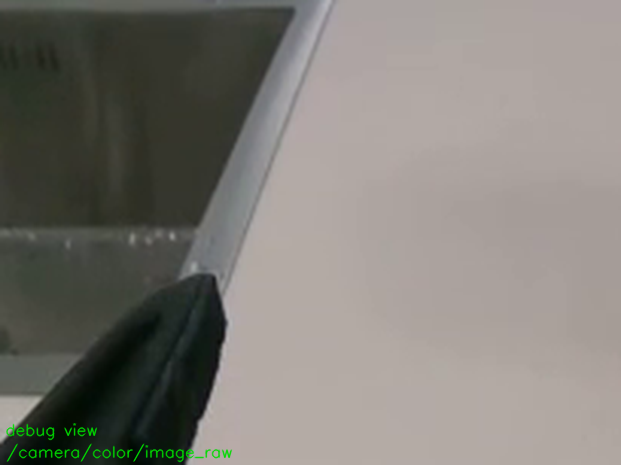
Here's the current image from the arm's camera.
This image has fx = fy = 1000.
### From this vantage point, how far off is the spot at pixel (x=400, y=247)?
481 millimeters.

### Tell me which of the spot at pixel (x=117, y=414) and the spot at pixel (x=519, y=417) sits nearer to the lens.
The spot at pixel (x=117, y=414) is closest.

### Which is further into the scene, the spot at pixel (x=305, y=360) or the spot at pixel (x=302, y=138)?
The spot at pixel (x=302, y=138) is further away.

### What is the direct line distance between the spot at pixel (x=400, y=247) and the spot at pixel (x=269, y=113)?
About 152 millimeters.

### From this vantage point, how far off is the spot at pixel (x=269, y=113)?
598 millimeters, roughly.

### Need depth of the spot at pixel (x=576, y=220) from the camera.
The spot at pixel (x=576, y=220) sits about 478 millimeters away.

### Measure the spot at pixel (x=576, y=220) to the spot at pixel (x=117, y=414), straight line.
Approximately 401 millimeters.

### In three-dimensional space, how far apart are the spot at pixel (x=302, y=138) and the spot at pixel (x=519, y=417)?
Close to 246 millimeters.

